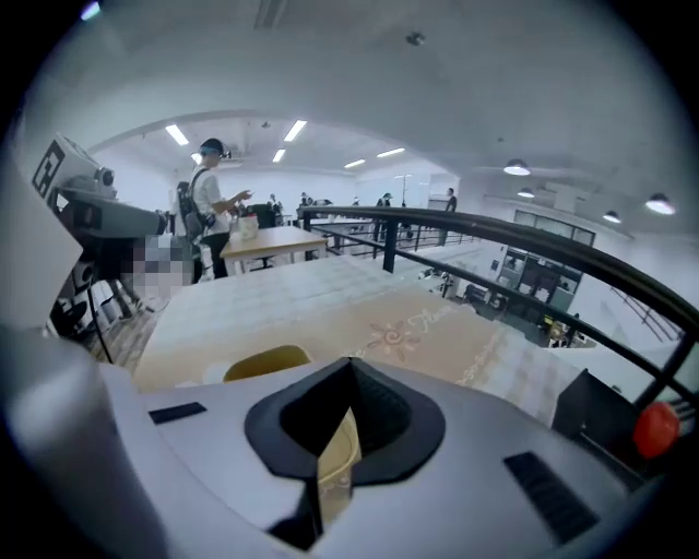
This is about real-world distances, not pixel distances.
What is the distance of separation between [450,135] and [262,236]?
3895mm

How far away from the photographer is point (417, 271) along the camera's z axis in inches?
140.13

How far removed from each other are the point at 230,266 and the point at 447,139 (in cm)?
417.9

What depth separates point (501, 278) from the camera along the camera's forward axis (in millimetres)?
5126

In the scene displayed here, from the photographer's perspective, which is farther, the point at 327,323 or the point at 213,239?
the point at 213,239

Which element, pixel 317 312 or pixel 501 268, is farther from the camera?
pixel 501 268

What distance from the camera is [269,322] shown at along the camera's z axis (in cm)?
35.9

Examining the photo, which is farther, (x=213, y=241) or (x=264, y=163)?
(x=264, y=163)

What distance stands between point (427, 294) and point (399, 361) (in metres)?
0.301

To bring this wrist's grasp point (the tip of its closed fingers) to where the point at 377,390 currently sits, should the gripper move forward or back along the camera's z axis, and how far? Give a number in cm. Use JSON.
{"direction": "back", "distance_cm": 2.6}

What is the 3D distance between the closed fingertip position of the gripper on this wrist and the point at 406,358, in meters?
0.228

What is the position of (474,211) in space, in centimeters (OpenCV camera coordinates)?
(390.6, -213.6, 436.1)

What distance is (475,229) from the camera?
511 millimetres

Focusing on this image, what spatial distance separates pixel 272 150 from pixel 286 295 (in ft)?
20.140

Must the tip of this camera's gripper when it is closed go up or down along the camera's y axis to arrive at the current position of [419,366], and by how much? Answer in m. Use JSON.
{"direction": "down", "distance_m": 0.107}

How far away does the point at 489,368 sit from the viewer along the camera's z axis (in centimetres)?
24.2

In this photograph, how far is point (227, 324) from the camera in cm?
33.5

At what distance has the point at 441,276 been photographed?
4750 millimetres

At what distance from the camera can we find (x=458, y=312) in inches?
16.29

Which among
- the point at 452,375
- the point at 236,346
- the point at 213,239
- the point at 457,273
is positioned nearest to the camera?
the point at 452,375

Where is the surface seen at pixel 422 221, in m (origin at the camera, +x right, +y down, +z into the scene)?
(0.320, -0.261, 0.702)

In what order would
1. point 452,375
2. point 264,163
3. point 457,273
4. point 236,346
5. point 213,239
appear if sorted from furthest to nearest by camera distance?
1. point 264,163
2. point 213,239
3. point 457,273
4. point 236,346
5. point 452,375

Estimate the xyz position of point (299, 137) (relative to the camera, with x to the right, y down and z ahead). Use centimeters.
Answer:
(-149.8, -401.1, 372.5)

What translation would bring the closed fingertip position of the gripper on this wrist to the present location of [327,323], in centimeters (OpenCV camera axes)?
(-5.2, 5.3, 26.4)

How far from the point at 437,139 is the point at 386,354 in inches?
154.82

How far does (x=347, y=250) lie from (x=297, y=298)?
7.925 feet

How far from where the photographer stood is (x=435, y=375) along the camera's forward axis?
0.245 meters
